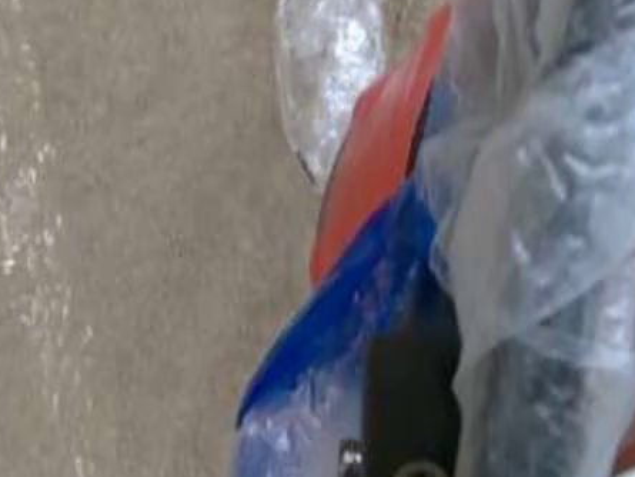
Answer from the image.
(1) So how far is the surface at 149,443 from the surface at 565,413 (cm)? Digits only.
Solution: 39.0
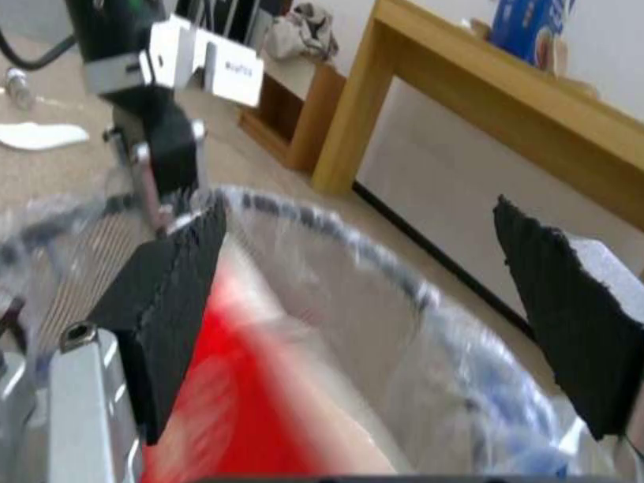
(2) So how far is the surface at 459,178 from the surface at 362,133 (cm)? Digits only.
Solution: 54.0
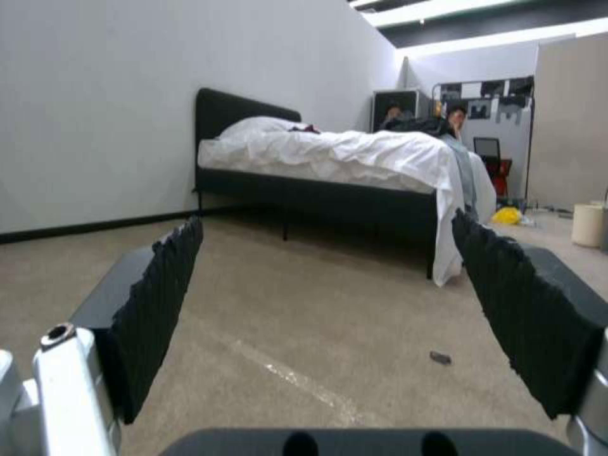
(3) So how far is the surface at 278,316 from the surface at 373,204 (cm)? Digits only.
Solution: 87.3
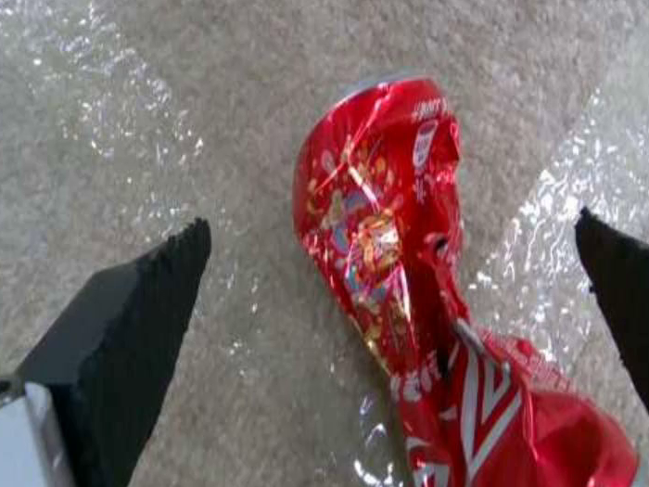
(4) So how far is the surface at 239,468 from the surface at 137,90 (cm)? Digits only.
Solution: 13.1
